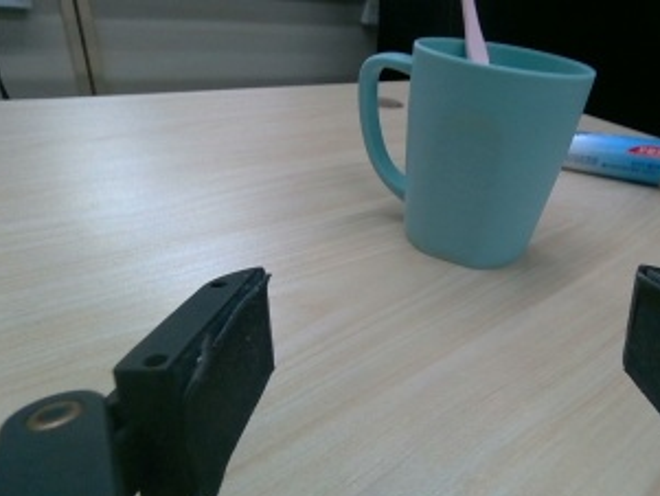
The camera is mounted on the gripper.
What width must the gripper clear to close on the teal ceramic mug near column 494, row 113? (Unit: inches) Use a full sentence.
The teal ceramic mug near column 494, row 113 is approximately 4.3 inches in width.

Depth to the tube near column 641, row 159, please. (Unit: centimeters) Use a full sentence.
The distance from the camera to the tube near column 641, row 159 is 38.7 centimeters.

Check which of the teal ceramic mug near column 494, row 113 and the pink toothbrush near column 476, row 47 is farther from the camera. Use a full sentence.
Measured from the camera, the farther of the teal ceramic mug near column 494, row 113 and the pink toothbrush near column 476, row 47 is the pink toothbrush.

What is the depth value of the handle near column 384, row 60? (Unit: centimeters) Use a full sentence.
Measured from the camera, the handle near column 384, row 60 is 24.8 centimeters away.

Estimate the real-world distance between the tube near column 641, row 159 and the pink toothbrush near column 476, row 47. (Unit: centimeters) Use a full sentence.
The distance from the tube near column 641, row 159 to the pink toothbrush near column 476, row 47 is 21.0 centimeters.

